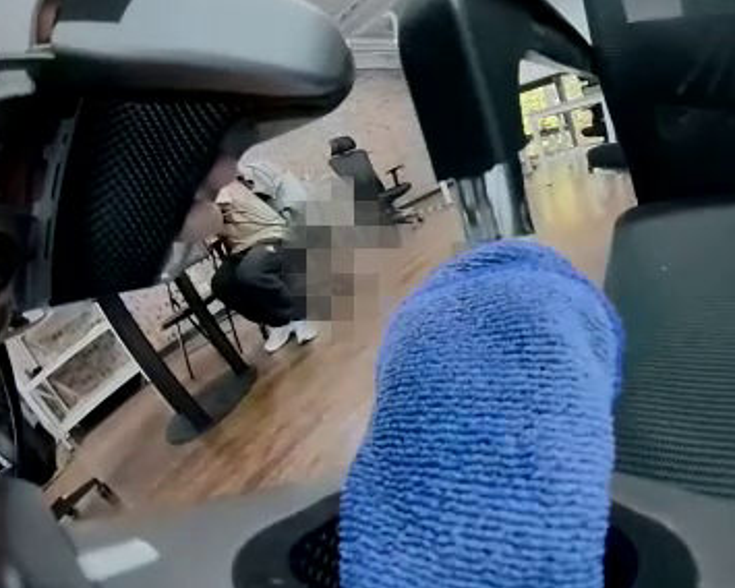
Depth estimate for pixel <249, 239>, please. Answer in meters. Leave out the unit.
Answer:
1.72
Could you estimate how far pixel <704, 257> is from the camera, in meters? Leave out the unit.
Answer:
0.15
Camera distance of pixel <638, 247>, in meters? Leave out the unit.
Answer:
0.22
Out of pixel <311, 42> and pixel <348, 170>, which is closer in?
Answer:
pixel <311, 42>
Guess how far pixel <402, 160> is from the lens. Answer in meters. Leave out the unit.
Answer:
5.01
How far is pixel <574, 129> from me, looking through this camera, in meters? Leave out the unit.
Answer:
3.73
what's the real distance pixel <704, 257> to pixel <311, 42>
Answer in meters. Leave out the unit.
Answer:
0.29
